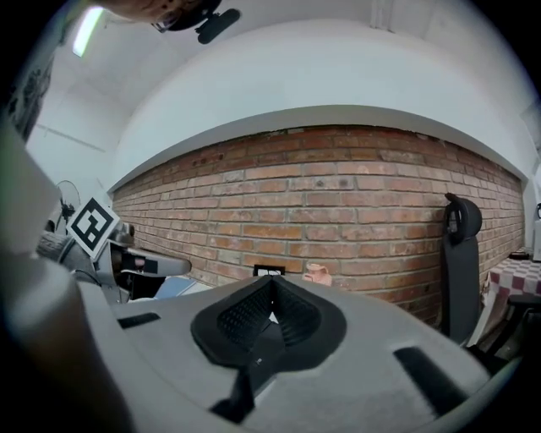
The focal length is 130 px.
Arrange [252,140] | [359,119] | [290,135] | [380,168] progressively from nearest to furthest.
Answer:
[359,119] < [380,168] < [290,135] < [252,140]

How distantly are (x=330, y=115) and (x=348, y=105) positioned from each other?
73 millimetres

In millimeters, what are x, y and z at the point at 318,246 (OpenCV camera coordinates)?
(156, 113, 409)

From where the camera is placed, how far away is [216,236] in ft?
1.717

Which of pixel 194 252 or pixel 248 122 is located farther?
pixel 194 252

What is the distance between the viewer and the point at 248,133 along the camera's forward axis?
0.477 m

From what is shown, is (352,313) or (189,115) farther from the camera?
(189,115)

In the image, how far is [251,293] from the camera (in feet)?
0.248

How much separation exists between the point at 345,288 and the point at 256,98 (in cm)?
76.6

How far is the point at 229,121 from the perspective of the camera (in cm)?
41.0

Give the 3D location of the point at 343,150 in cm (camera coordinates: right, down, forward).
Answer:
(27.0, -23.8, 41.7)

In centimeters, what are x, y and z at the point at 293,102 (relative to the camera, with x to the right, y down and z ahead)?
(7.2, -36.8, 34.4)

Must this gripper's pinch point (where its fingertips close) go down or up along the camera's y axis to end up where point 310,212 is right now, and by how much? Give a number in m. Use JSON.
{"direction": "up", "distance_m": 0.054}

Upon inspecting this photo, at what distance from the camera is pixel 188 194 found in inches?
24.00

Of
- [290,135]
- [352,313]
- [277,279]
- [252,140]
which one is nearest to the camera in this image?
[352,313]

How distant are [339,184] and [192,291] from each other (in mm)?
722

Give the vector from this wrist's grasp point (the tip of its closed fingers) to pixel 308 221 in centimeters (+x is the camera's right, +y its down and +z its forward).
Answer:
(13.4, -2.5, 32.2)

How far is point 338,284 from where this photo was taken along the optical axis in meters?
0.372

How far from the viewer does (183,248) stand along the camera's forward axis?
0.574 metres

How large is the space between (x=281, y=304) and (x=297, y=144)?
526 mm

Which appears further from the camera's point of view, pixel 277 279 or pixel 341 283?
pixel 341 283

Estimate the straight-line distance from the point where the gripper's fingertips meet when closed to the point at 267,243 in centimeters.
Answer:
35.7

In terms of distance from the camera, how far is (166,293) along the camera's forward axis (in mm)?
389

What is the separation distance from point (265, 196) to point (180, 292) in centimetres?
53.4

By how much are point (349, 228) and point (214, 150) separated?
704mm

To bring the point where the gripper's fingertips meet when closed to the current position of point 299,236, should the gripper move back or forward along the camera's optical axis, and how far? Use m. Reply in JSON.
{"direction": "forward", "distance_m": 0.324}

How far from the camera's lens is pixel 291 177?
0.466 metres
